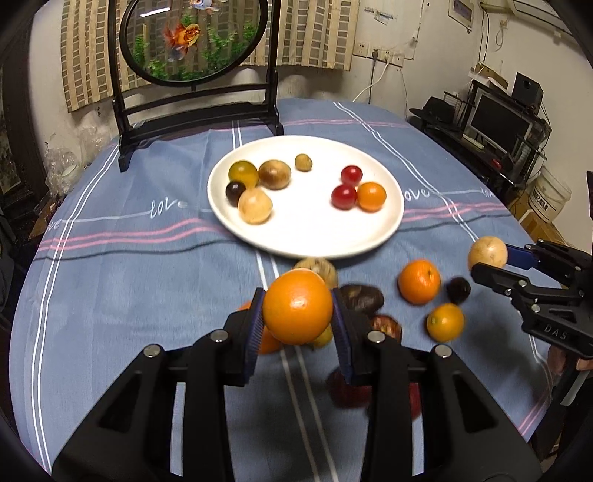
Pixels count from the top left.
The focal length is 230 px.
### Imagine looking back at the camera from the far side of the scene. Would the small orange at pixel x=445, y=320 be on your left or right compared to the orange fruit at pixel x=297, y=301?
Left.

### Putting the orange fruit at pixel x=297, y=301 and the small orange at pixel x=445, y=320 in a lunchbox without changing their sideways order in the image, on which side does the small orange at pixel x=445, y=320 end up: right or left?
Right.

